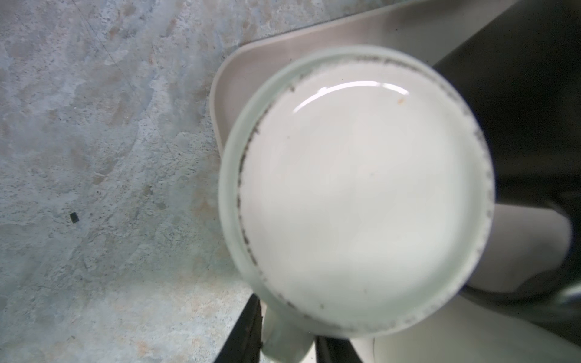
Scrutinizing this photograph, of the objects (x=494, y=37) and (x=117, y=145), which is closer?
(x=494, y=37)

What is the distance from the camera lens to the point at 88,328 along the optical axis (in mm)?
142

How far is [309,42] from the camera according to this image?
128mm

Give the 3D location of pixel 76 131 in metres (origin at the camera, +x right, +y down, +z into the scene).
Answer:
(-0.143, -0.035, 0.138)

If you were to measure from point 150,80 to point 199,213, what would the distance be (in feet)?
0.296

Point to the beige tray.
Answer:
[226, 78]

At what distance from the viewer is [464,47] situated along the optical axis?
84 millimetres

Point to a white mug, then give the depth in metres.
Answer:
(362, 195), 0.057 metres

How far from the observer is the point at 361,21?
12.6cm

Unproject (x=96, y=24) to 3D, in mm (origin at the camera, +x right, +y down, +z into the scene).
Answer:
(-127, -102, 136)

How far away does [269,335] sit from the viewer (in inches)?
3.07

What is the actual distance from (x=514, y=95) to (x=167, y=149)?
16.9 cm

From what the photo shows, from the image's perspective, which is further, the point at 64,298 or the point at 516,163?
the point at 64,298

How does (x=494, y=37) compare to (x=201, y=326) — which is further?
(x=201, y=326)

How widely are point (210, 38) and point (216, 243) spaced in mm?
129

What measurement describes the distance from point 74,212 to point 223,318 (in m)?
0.123

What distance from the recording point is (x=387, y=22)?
12.9 centimetres

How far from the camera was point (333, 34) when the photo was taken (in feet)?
0.419

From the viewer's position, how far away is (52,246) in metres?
0.140
